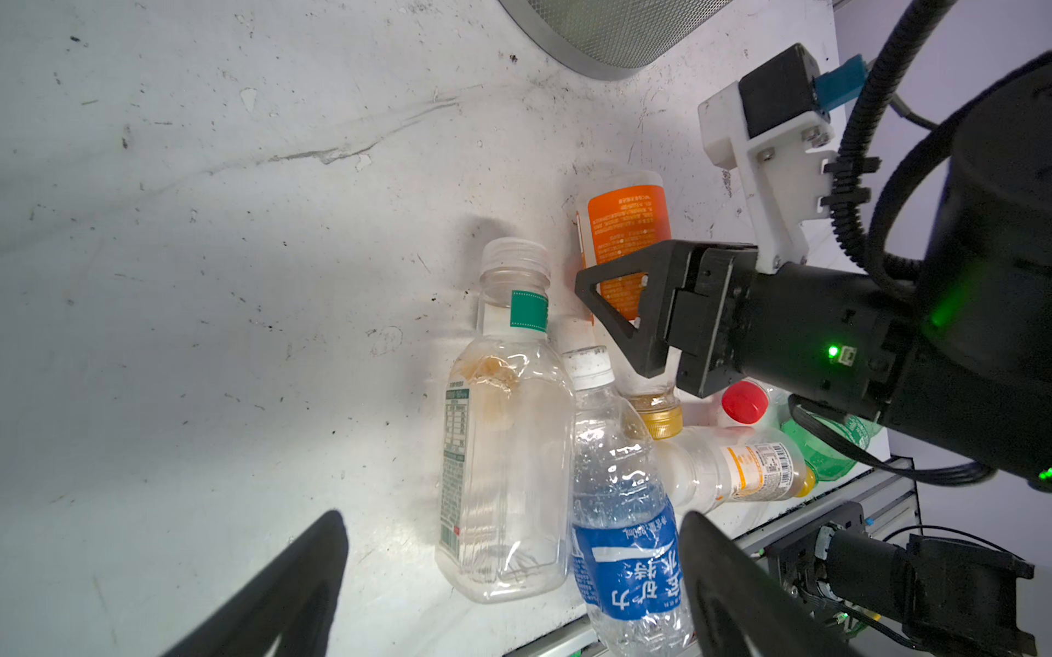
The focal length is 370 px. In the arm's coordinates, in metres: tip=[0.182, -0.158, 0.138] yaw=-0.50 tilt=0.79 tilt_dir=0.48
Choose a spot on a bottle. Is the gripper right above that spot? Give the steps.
Bottle: at (502, 551)
Spot straight below the gripper: (397, 459)
Gap right in the picture ≈ 0.034 m
Gap up in the picture ≈ -0.031 m
Picture right, in the arm's axes = (cos(yaw), sin(yaw)) = (cos(-0.50), sin(-0.50)) = (0.878, -0.479)
Picture up, in the arm's axes = (-sin(yaw), cos(yaw)) = (0.479, 0.878)
Move = gap right × picture right + gap up × picture up = 0.034 × (0.878, -0.479) + (-0.031) × (0.479, 0.878) = (0.015, -0.044) m
Target = tip + move = (0.182, -0.158) + (0.015, -0.044) = (0.197, -0.202) m
Length of the move = √(0.015² + (-0.044)²) = 0.046 m
Lined up (within 0.02 m)? 0.046 ≥ 0.02, so no
